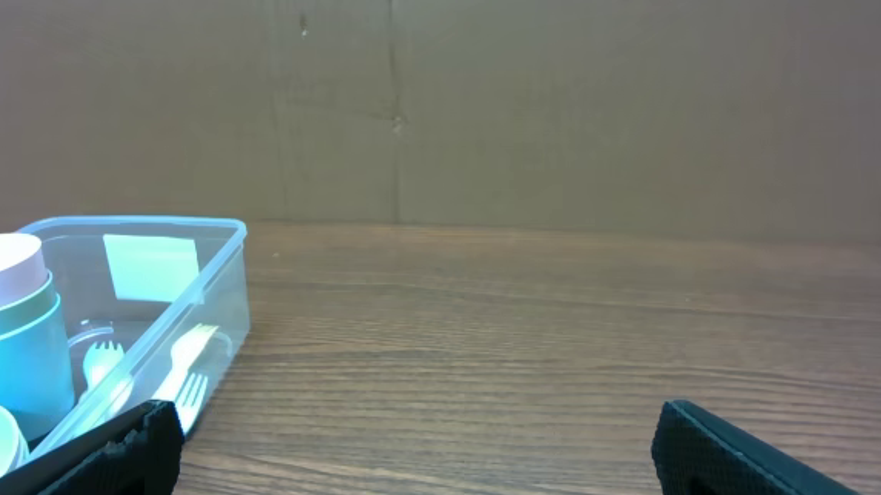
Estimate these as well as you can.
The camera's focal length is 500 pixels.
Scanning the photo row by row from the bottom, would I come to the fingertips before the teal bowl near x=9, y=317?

Yes.

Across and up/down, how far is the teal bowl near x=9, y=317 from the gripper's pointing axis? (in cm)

Left: 23.2 centimetres and down: 8.4 centimetres.

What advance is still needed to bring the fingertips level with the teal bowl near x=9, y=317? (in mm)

168 millimetres.

